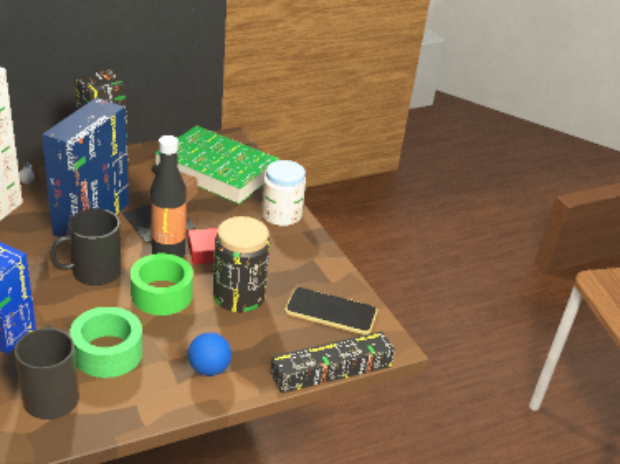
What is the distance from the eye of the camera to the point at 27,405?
1.231 m

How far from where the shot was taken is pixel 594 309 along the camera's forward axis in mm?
2113

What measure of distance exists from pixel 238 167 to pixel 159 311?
42.8cm

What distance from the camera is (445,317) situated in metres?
2.719

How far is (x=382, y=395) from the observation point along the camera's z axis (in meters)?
2.428

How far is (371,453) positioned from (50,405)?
3.962ft

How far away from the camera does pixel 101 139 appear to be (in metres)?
1.519

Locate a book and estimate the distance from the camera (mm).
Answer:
(222, 164), 1762 mm

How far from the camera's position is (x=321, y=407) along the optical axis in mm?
2369

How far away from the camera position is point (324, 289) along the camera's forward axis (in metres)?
1.535

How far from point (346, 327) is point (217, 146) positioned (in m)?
0.553

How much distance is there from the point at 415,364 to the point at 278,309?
0.799ft

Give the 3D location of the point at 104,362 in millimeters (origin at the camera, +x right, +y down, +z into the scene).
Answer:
(-306, 195, 1294)

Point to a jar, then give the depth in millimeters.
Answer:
(240,265), 1397 millimeters

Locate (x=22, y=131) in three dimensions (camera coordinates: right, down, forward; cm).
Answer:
(-62.0, -21.8, 187.9)

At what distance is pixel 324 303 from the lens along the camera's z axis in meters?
1.494

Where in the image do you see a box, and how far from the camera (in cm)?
(202, 245), 155.4 cm
